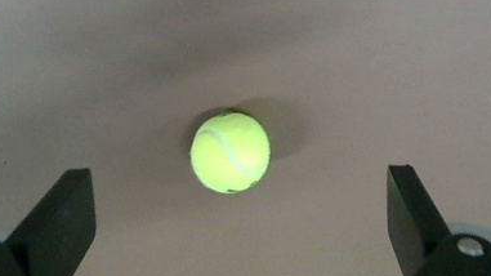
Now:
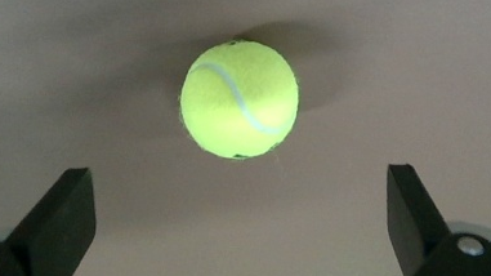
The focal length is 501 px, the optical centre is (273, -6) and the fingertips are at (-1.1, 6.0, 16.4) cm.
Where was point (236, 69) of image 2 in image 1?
[226, 132]
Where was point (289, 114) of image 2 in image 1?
[263, 161]
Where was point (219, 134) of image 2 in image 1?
[216, 177]
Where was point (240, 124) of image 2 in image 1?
[229, 169]
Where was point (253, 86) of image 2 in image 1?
[237, 144]
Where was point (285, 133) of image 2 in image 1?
[261, 174]
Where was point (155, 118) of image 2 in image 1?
[173, 167]
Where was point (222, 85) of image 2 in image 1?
[216, 144]
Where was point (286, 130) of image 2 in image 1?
[262, 172]
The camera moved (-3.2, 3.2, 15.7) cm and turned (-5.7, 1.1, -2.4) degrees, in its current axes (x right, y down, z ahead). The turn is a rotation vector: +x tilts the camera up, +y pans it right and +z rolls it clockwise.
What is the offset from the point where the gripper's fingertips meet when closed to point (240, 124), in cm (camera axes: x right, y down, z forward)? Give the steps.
Match in image 1: (229, 169)
Lens distortion: small
Corrected for the turn = (229, 169) rotated by (5.7, -1.1, 2.4) degrees = (215, 113)
Shift in x = 215 − 240 = -25 px
Pixels from centre = 215 − 273 = -58 px
Depth = (focal length × move right − pixels from centre × move ahead) ÷ shift = (501 × (-3.2) − (-58) × 15.7) ÷ (-25) = (-1603.2 − (-910.6)) ÷ (-25) = -692.6 ÷ (-25) = 27.7 cm
Right of the camera = (x − centre x) × depth ÷ focal length = (240 − 273) × 27.7 ÷ 501 = -1.8 cm
Down from the camera = (y − centre y) × depth ÷ focal length = (124 − (-6)) × 27.7 ÷ 501 = 7.2 cm
From the fingertips = (right, down, depth) − fingertips = (-1.8, 7.2, 27.7) − (-1.1, 6.0, 16.4) = (-0.7, 1.2, 11.3) cm
Between the fingers? no
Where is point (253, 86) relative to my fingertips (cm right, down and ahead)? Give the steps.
Match in image 1: (237, 144)
Lens distortion: small
Corrected for the turn = (237, 144) rotated by (5.7, -1.1, 2.4) degrees = (223, 90)
Shift in x = 223 − 253 = -30 px
Pixels from centre = 223 − 273 = -50 px
Depth = (focal length × move right − pixels from centre × move ahead) ÷ shift = (501 × (-3.2) − (-50) × 15.7) ÷ (-30) = (-1603.2 − (-785)) ÷ (-30) = -818.2 ÷ (-30) = 27.3 cm
Right of the camera = (x − centre x) × depth ÷ focal length = (253 − 273) × 27.3 ÷ 501 = -1.1 cm
Down from the camera = (y − centre y) × depth ÷ focal length = (86 − (-6)) × 27.3 ÷ 501 = 5.0 cm
From the fingertips = (right, down, depth) − fingertips = (-1.1, 5.0, 27.3) − (-1.1, 6.0, 16.4) = (0.0, -1.0, 10.9) cm
Between the fingers? no
